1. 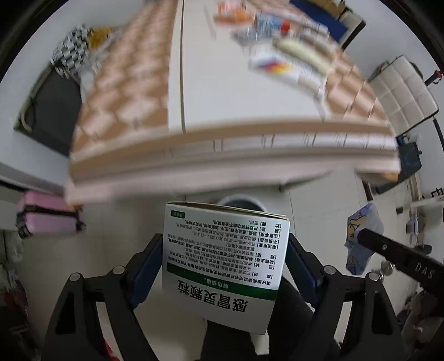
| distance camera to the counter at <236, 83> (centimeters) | 26.5 |
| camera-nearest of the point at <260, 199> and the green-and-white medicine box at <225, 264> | green-and-white medicine box at <225, 264> |
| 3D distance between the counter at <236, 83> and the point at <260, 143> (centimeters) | 12.8 |
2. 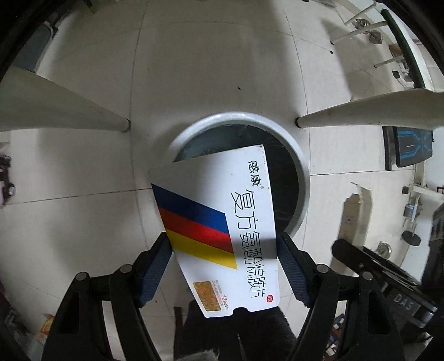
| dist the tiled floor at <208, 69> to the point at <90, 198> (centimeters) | 57.0 |
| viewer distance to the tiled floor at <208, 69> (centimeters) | 44.1 |
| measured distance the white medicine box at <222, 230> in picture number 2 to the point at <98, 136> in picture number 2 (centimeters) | 54.3 |
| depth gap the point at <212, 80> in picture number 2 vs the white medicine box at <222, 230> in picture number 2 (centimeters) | 33.8 |
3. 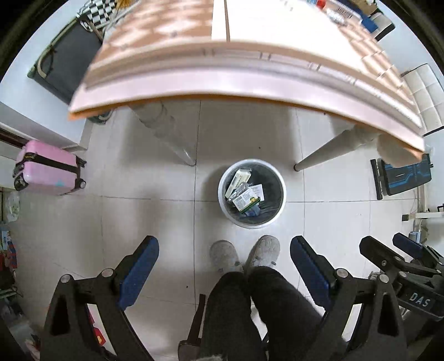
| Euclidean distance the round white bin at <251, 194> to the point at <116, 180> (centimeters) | 75.8 |
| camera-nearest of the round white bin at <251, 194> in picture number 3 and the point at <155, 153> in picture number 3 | round white bin at <251, 194> in picture number 3 |
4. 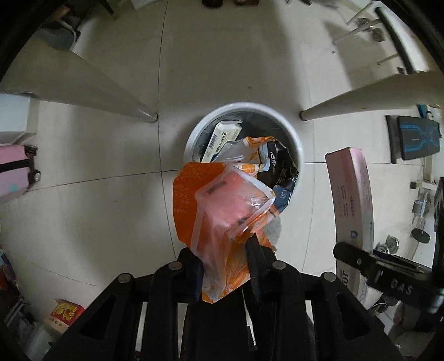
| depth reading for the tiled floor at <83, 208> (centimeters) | 57.3 |
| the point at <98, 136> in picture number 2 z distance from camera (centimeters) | 42.0 |
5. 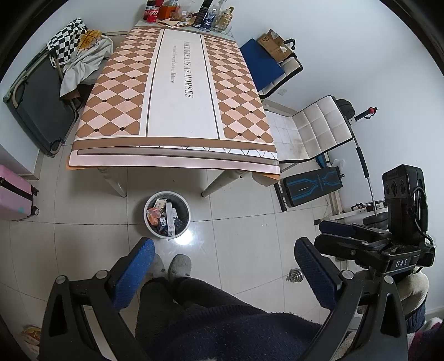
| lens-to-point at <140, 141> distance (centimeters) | 42.2 |
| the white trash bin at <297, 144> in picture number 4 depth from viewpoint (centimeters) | 30.7 |
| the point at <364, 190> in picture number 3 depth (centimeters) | 84.2 |
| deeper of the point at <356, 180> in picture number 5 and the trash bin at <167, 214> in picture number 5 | point at <356, 180> in picture number 5 |
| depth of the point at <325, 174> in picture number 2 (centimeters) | 58.0 |
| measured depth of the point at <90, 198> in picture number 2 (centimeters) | 45.0 |
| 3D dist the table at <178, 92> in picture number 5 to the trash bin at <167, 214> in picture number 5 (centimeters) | 59.1 |
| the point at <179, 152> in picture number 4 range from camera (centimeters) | 56.2 |
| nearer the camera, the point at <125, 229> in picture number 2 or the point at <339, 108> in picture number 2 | point at <339, 108> in picture number 2 |
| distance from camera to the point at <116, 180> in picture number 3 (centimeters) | 84.9 |
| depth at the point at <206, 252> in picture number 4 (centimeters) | 8.7 |
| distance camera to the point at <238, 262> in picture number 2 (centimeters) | 11.4 |
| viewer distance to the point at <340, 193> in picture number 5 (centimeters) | 201.0 |
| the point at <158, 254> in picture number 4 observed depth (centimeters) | 62.7 |
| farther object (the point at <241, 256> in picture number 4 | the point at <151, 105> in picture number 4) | point at <151, 105> in picture number 4 |
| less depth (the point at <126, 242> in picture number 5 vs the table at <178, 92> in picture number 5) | table at <178, 92> in picture number 5 |
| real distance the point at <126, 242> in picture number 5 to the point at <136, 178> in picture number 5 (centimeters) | 42.7 |
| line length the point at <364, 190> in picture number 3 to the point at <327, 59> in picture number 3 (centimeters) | 105.5 |
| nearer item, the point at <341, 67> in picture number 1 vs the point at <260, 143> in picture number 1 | point at <260, 143> in picture number 1 |
